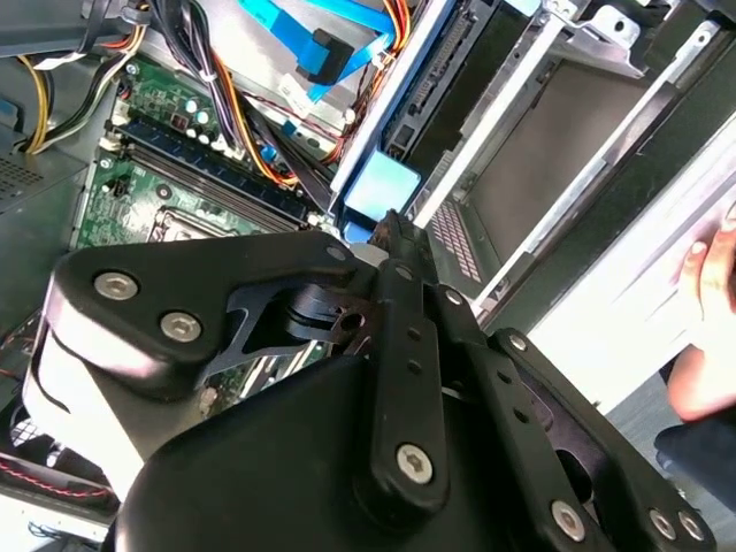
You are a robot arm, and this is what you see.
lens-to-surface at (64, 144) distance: 33.1 cm
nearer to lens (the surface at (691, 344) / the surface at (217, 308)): The surface at (217, 308)
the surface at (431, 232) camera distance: 25.9 cm
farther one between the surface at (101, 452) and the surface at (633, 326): The surface at (633, 326)
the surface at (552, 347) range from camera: 42.6 cm
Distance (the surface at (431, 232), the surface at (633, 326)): 26.5 cm
